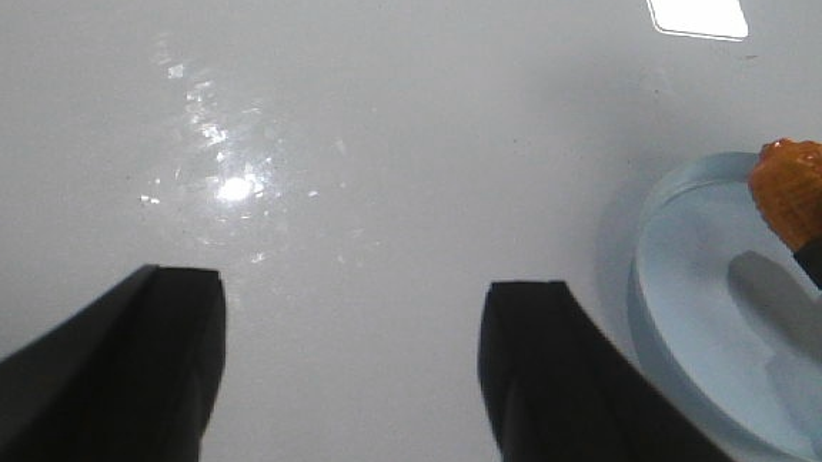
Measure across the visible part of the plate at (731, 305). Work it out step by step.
Real span ≈ 16.8 cm
Edge pixels: (672, 171), (802, 458)
Span in pixels = √((802 - 672)² + (458 - 171)²) = 315 px
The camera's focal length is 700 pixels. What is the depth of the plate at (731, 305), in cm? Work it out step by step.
Depth = focal length · real span / span in pixels = 700 · 16.8 / 315 = 37.3 cm
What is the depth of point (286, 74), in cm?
44.9
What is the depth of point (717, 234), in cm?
42.8
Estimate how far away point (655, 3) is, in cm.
53.8
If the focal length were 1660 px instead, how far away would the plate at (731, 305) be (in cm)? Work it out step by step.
Depth = focal length · real span / span in pixels = 1660 · 16.8 / 315 = 88.5 cm
